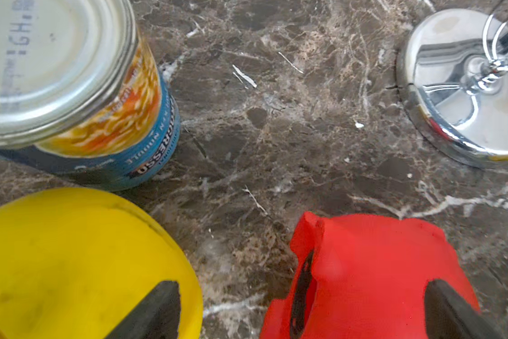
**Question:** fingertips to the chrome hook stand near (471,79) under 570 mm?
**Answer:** yes

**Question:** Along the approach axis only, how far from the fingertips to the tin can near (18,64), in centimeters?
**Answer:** about 5.2 cm

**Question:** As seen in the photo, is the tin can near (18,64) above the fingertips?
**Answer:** yes

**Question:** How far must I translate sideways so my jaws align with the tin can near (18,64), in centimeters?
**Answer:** 10.9 cm to the left

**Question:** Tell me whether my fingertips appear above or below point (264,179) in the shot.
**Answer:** below

